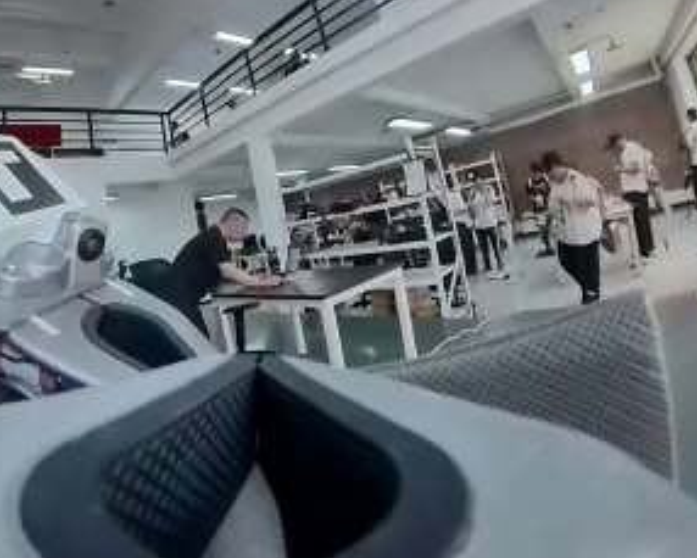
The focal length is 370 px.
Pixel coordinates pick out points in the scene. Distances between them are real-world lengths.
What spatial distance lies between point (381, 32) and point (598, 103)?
5266 millimetres

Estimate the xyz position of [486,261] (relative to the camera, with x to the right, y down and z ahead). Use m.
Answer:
(2.098, -0.202, 5.745)

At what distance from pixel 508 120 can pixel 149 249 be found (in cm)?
703.6

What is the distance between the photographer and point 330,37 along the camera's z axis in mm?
3379

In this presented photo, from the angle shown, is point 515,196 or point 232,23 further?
point 515,196

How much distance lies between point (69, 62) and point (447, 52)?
24.598 feet

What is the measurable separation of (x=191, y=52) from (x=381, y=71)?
5.185 meters

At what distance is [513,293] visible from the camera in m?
4.523

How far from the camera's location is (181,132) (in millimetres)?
5314

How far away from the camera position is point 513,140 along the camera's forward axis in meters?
6.806

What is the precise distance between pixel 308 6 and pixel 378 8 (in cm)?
90.6

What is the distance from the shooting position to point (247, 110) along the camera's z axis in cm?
399.7

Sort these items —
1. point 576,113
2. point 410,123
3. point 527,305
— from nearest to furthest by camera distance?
point 527,305 < point 410,123 < point 576,113

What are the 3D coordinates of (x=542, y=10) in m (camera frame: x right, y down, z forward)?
(1.618, -1.899, 2.283)

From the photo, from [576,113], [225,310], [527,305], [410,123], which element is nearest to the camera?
[225,310]

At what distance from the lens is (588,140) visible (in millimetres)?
6101

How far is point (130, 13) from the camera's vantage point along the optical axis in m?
4.797

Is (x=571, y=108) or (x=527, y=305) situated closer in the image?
(x=527, y=305)

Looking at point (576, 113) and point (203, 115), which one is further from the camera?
point (576, 113)

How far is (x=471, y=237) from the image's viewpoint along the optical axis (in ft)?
18.118

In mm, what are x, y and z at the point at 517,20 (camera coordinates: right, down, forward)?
(1444, -1885, 2391)

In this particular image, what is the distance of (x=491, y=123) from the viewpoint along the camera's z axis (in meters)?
6.772

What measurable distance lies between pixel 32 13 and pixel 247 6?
3.958 m
